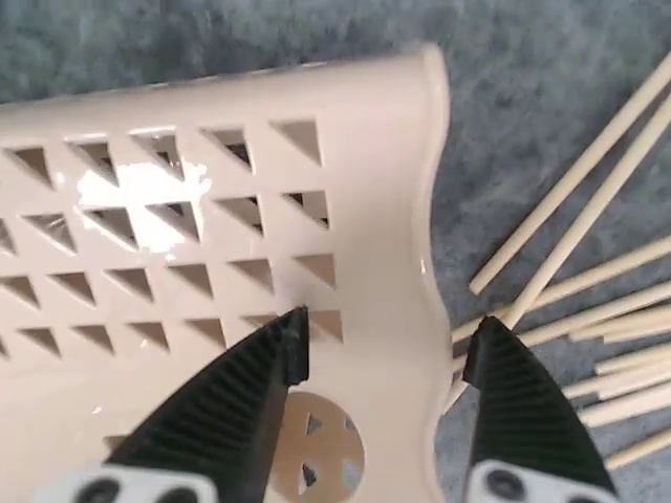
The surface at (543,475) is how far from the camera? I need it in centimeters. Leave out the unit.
7.8
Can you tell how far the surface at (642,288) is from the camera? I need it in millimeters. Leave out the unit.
201
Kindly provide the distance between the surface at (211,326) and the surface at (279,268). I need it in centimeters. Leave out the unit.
2.8
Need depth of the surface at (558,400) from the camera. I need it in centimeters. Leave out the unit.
9.6
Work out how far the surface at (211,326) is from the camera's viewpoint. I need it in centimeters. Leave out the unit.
14.7
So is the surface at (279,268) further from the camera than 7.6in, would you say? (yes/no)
no
